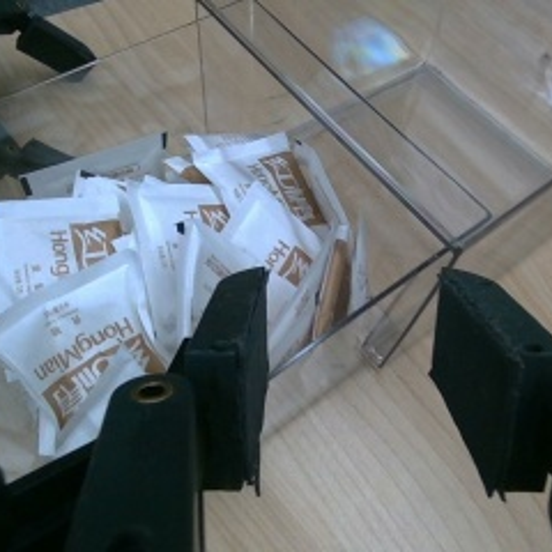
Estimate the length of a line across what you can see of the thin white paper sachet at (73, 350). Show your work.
Real size ≈ 3.7 cm
Opposite edges: (38, 290), (94, 385)
Size in the image = √((94 - 38)² + (385 - 290)²) = 110 px
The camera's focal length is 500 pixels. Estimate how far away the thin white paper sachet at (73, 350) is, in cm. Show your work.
Distance from the camera = focal length · real size / size in the image = 500 · 3.7 / 110 = 16.8 cm
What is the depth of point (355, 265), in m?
0.211
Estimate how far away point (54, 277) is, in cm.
18.5
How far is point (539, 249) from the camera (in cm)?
29.8
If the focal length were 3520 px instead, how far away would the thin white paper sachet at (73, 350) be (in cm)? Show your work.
Distance from the camera = focal length · real size / size in the image = 3520 · 3.7 / 110 = 118.4 cm
